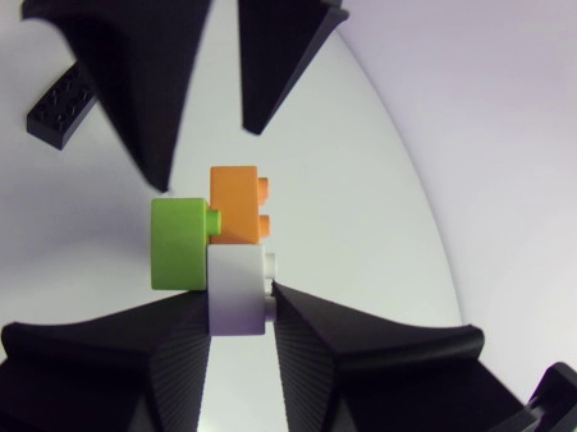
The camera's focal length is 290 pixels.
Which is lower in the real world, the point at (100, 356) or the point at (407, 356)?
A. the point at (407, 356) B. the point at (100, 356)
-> B
